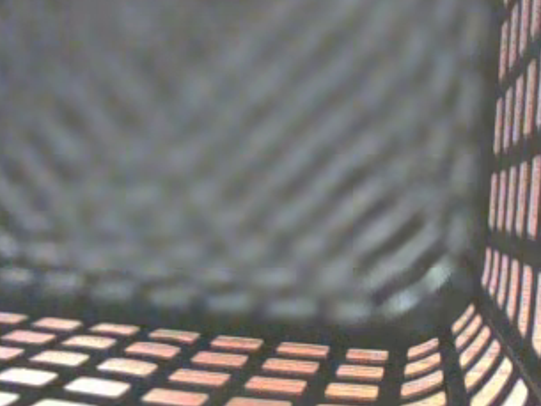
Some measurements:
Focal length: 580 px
Q: Let me know whether the empty basket near 194,139 is farther from the camera than 79 centimetres. Write 1 for yes and 0 for no.
A: 0
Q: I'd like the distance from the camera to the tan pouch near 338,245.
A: Not visible.
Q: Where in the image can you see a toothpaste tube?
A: No toothpaste tube visible.
Q: Checking: how far is the spot at pixel 240,70 from my camera right now?
A: 35.6 centimetres.
